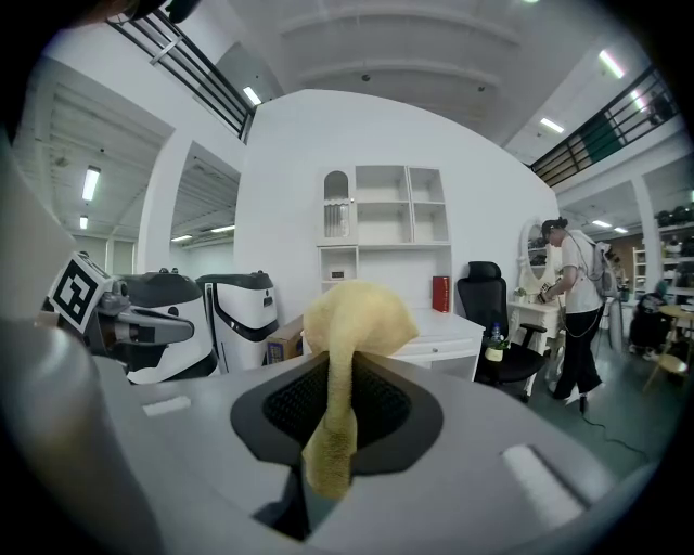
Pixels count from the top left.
1. Tell me how far it is between pixel <296, 139> and pixel <246, 299>. Measure in feet.
Around 5.8 feet, point to point.
2. Which is the more faraway one, pixel <264, 180> or pixel <380, 209>?
Pixel <264, 180> is further.
3. How far does pixel <264, 180> sit from pixel <265, 195> in feet?
About 0.7 feet.
4. Give the depth of pixel <265, 195> relative to the camera. Measure in feet.
Its depth is about 5.1 feet.
5. Give me the range from the camera to pixel <246, 299>. Measure in feet.
It's about 3.4 feet away.
6. Can you tell how far pixel <464, 231> is from the camera in feet?
It's roughly 4.1 feet from the lens.
7. Pixel <296, 139> vs pixel <351, 208>: is the first one nearer the camera? Return a boolean.
False
